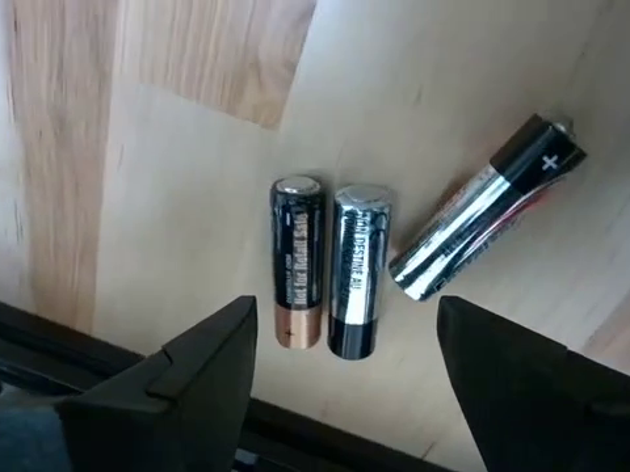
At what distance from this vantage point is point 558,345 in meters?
0.074

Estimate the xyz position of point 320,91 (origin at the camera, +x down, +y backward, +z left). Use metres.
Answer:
(-0.032, -0.095, -0.001)

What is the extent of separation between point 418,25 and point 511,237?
0.055 meters

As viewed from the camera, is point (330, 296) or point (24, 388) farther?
point (24, 388)

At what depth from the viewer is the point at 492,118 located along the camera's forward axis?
0.301 ft

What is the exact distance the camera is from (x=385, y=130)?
97mm

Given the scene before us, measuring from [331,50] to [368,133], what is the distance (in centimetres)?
2.0

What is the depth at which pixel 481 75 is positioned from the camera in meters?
0.088

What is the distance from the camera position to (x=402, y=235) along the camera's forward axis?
0.361ft

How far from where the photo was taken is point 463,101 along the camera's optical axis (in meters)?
0.091

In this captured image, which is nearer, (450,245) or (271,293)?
(450,245)

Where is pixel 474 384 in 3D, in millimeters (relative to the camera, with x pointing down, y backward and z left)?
(29, -84, -31)

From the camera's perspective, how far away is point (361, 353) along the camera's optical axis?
0.116 metres

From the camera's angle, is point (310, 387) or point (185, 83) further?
point (310, 387)

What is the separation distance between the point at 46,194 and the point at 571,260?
0.146 meters

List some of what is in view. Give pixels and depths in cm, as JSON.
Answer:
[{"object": "batteries", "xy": [358, 272], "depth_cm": 10.2}]

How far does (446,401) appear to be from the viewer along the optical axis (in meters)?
0.140
